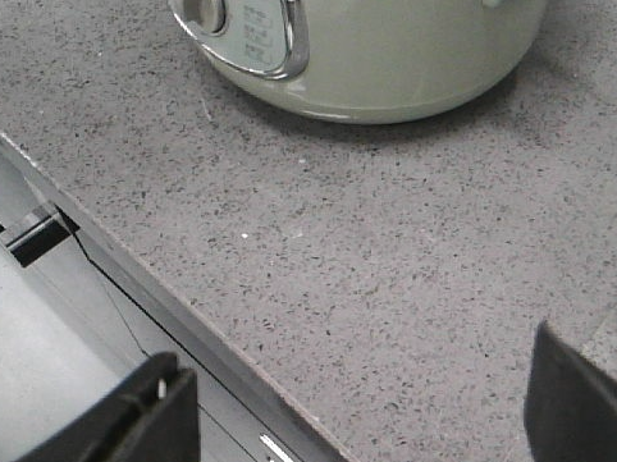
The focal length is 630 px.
- fingertip distance (the pot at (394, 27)): 25 cm
